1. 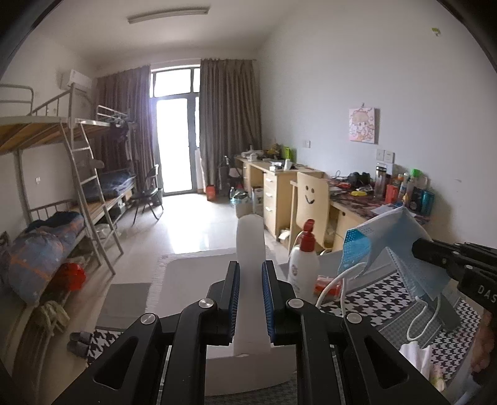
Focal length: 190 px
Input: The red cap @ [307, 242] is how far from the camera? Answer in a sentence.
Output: The z-distance from the camera to the red cap @ [307, 242] is 1.0 feet.
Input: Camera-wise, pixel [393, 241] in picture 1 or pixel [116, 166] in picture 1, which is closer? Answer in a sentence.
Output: Comparing how far pixel [393, 241] in picture 1 and pixel [116, 166] in picture 1 are from the camera, the nearer is pixel [393, 241] in picture 1.
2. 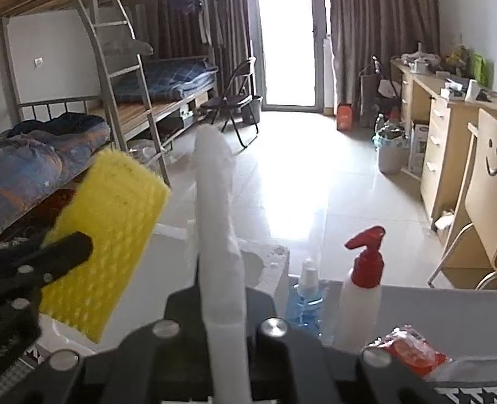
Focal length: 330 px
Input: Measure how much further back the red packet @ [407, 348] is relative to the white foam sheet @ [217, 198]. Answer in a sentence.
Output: The red packet @ [407, 348] sits deeper in the scene than the white foam sheet @ [217, 198], by 0.7 feet.
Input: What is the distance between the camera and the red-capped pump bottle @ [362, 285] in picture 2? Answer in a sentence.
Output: The photo places the red-capped pump bottle @ [362, 285] in picture 2 at a depth of 0.9 feet.
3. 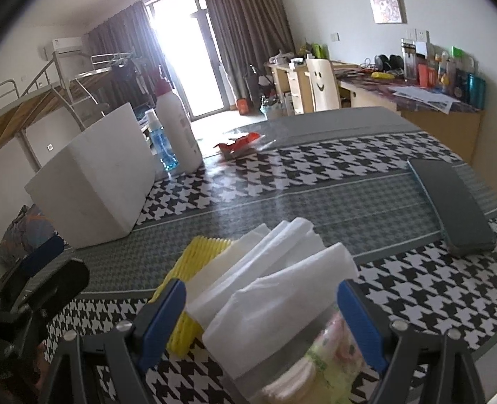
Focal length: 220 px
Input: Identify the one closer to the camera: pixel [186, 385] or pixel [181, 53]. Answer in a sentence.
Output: Of pixel [186, 385] and pixel [181, 53], the one in front from the camera's view is pixel [186, 385].
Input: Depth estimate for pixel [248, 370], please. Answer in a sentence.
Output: In this image, the depth of pixel [248, 370] is roughly 0.3 feet.
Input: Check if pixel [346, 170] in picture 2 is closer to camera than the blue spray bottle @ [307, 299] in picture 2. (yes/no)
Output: no
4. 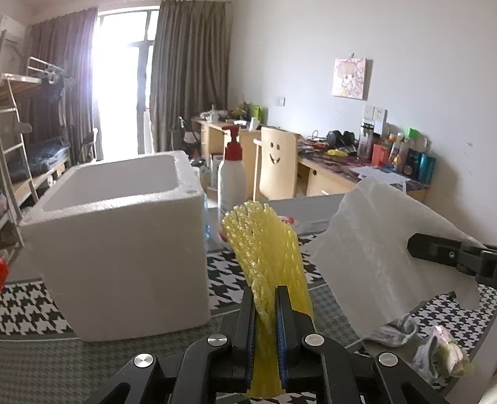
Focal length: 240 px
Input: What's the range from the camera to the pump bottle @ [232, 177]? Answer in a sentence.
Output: The distance between the camera and the pump bottle @ [232, 177] comes out to 1.2 feet.
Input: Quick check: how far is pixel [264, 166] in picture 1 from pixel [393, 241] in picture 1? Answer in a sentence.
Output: distance from pixel [264, 166] in picture 1 to pixel [393, 241] in picture 1 is roughly 7.1 feet
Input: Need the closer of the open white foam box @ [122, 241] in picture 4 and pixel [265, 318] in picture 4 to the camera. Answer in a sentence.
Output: Depth-wise, of the open white foam box @ [122, 241] in picture 4 and pixel [265, 318] in picture 4, the nearer is pixel [265, 318] in picture 4.
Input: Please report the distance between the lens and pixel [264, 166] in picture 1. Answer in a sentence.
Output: The camera sees pixel [264, 166] in picture 1 at a depth of 7.2 feet.
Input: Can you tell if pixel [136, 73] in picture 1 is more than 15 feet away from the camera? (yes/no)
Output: no
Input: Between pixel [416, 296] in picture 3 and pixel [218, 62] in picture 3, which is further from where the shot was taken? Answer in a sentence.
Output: Of pixel [218, 62] in picture 3 and pixel [416, 296] in picture 3, the one with the larger depth is pixel [218, 62] in picture 3.
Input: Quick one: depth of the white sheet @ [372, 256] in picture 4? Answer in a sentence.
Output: Seen from the camera, the white sheet @ [372, 256] in picture 4 lies at a depth of 0.5 feet.
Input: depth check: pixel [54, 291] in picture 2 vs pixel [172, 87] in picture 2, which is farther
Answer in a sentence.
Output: Ranking pixel [54, 291] in picture 2 and pixel [172, 87] in picture 2 by depth, the farther comes out as pixel [172, 87] in picture 2.
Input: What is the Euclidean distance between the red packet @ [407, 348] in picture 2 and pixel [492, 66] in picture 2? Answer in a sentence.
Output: Measured in 3D, the distance from the red packet @ [407, 348] in picture 2 to pixel [492, 66] in picture 2 is 7.7 feet.
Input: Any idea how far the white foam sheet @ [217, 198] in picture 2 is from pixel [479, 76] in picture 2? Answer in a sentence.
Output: Taking depth into account, the white foam sheet @ [217, 198] in picture 2 and pixel [479, 76] in picture 2 are 8.5 feet apart.
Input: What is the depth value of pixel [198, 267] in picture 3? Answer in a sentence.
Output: In camera coordinates, pixel [198, 267] in picture 3 has a depth of 0.6 feet.
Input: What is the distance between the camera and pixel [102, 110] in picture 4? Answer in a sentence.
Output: The photo places pixel [102, 110] in picture 4 at a depth of 9.9 feet.
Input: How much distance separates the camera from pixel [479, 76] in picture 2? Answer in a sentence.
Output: From where the picture was taken, pixel [479, 76] in picture 2 is about 6.1 feet away.
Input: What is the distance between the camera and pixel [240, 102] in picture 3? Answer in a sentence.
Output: Pixel [240, 102] in picture 3 has a depth from the camera of 10.3 feet.
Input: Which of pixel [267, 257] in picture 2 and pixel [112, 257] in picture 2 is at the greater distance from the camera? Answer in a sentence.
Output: Comparing how far pixel [267, 257] in picture 2 and pixel [112, 257] in picture 2 are from the camera, the farther is pixel [267, 257] in picture 2.
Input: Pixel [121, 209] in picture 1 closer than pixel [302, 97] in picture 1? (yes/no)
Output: no
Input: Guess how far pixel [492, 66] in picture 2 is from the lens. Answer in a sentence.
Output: From the lens, pixel [492, 66] in picture 2 is about 5.7 feet away.
